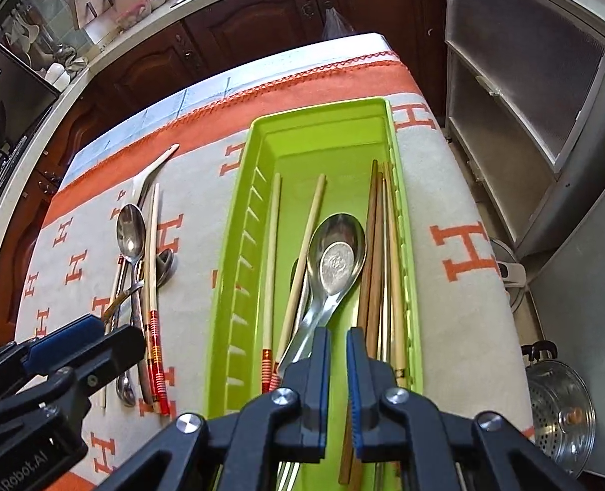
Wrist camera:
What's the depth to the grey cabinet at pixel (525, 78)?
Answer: The depth of the grey cabinet at pixel (525, 78) is 421 millimetres.
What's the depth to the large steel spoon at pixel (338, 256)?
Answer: The depth of the large steel spoon at pixel (338, 256) is 209 millimetres.
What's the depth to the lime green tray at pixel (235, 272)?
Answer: The depth of the lime green tray at pixel (235, 272) is 199 millimetres.
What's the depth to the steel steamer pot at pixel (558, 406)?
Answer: The depth of the steel steamer pot at pixel (558, 406) is 385 millimetres.
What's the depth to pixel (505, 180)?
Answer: The depth of pixel (505, 180) is 665 millimetres.
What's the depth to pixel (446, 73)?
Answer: The depth of pixel (446, 73) is 850 millimetres.
